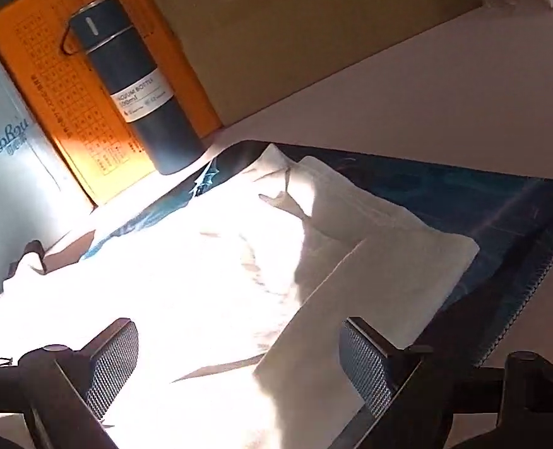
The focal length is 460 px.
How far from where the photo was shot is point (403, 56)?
1.686 feet

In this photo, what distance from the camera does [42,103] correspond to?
492mm

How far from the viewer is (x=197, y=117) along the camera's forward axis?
572 millimetres

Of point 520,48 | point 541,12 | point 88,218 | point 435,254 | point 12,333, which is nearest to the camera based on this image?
point 435,254

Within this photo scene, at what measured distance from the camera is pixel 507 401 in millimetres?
70

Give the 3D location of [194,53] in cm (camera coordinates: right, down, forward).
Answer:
(-9.5, -20.3, 52.9)

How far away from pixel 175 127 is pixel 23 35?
0.22 m

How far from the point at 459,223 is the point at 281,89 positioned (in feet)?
1.25

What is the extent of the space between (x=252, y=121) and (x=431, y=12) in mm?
283

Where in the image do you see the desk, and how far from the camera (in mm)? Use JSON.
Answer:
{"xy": [536, 96], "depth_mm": 307}

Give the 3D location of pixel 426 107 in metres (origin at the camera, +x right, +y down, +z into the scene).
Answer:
(0.128, -0.098, 0.377)

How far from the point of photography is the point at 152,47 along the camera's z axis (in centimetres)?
52.6

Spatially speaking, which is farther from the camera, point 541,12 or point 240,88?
point 240,88

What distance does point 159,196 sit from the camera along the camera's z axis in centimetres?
48.8

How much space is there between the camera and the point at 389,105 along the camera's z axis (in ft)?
1.36

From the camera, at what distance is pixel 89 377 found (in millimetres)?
93

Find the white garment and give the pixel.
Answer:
(226,299)

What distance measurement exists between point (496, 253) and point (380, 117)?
223mm

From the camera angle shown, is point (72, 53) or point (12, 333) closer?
point (12, 333)
